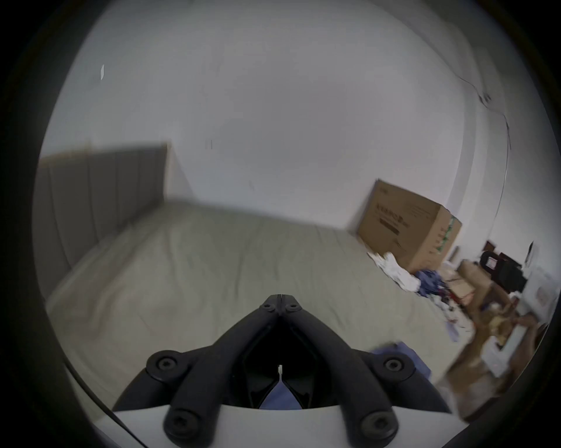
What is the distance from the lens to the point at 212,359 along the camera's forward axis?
46 mm

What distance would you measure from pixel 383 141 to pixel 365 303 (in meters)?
1.161

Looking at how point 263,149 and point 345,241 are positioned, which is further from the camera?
point 345,241

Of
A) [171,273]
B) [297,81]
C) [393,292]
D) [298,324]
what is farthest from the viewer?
[297,81]

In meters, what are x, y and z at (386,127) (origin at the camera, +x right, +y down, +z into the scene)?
(0.813, -0.755, 0.968)

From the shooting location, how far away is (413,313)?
0.515 meters

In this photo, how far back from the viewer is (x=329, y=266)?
2.367 ft

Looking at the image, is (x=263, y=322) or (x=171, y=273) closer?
(x=263, y=322)

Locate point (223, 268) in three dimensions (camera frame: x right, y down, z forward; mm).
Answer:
(-190, 148, 523)

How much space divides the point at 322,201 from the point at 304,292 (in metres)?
0.778

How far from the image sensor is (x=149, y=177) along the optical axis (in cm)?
67.1

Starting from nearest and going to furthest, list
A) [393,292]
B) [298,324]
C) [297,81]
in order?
[298,324], [393,292], [297,81]

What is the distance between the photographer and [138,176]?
570 millimetres

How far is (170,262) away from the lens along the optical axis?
0.456 metres

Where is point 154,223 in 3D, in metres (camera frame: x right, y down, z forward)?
(-0.585, -0.003, 0.625)

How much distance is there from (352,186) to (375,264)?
23.32 inches

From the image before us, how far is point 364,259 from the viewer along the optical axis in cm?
88.9

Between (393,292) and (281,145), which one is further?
(281,145)

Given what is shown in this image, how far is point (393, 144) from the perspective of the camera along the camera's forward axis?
3.388ft

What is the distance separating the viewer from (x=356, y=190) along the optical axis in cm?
116.4

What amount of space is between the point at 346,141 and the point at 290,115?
41.5cm

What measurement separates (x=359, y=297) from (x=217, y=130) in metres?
1.147

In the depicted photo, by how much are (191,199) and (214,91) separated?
728 mm
